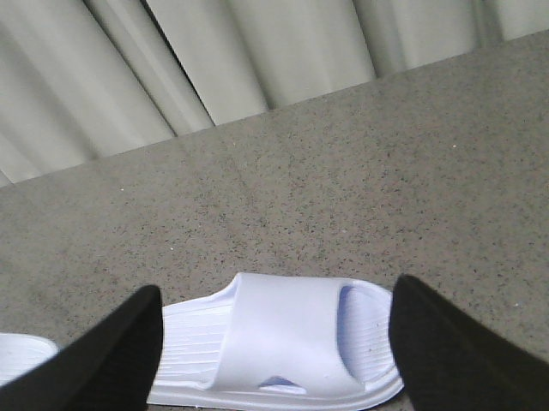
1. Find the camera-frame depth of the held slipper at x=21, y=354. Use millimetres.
It's 421 mm away.
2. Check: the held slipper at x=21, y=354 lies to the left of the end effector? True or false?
True
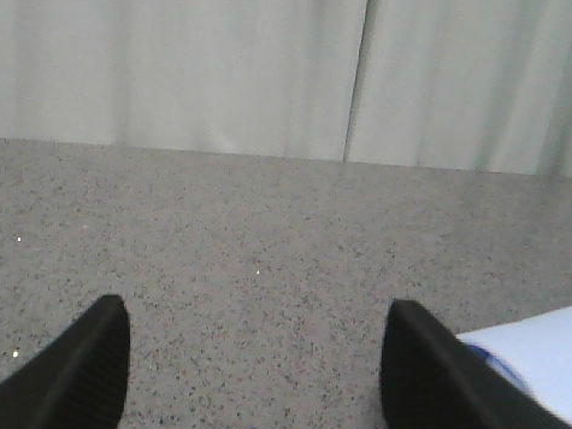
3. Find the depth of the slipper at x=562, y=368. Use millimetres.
It's 280 mm away.
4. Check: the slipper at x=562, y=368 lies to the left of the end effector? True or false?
False
